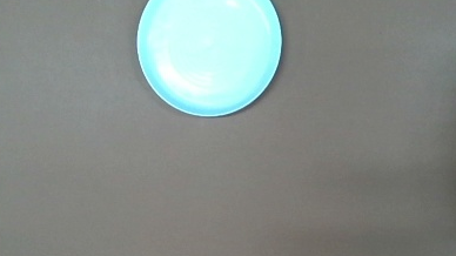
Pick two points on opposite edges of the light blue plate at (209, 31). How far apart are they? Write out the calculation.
Physical size: about 18.4 cm
Edge pixels: (138, 41), (281, 41)
Apparent size = 281 - 138 = 143 px
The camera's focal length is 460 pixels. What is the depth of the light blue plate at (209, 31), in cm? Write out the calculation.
Distance from the camera = focal length * physical size / apparent size = 460 * 18.4 / 143 = 59.2 cm
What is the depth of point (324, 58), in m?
0.59
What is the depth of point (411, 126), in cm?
59.8
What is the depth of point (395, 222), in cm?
61.9
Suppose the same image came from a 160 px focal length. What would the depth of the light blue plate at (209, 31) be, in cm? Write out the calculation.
Distance from the camera = focal length * physical size / apparent size = 160 * 18.4 / 143 = 20.6 cm
